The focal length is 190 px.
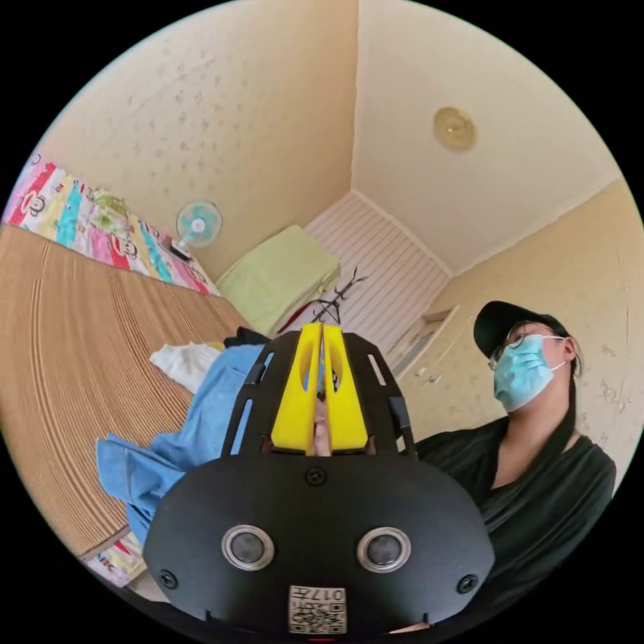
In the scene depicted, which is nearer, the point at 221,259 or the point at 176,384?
the point at 176,384

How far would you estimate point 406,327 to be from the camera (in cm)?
254.3

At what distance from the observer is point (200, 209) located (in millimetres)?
1003

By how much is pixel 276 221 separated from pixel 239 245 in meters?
0.534

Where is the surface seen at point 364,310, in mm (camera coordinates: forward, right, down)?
(2536, 524, -249)

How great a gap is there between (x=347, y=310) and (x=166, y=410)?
2330 millimetres

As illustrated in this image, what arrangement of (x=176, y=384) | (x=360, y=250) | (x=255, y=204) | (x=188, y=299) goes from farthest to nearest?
(x=360, y=250) → (x=255, y=204) → (x=188, y=299) → (x=176, y=384)

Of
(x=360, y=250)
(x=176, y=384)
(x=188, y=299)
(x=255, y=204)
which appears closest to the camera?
(x=176, y=384)

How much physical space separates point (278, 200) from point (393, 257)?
1737 millimetres

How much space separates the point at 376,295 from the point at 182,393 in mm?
2455

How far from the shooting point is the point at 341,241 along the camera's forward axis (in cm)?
252.7

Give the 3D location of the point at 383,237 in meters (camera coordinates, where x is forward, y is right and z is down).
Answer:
(2.555, 0.853, -1.360)

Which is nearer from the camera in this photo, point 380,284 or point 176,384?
point 176,384

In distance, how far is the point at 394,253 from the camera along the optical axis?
2.552 m

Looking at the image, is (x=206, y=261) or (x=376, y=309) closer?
(x=206, y=261)

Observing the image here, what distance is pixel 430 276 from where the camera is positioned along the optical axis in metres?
2.569

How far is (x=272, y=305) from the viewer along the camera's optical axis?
81.13 inches

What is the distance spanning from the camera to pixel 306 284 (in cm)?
213.4

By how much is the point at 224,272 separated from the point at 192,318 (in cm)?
145.5

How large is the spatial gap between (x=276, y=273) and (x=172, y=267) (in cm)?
126.9

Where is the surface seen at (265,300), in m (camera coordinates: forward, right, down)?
(2.055, -0.688, -0.319)

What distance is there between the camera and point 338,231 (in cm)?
253.3

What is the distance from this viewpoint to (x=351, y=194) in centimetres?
254.8
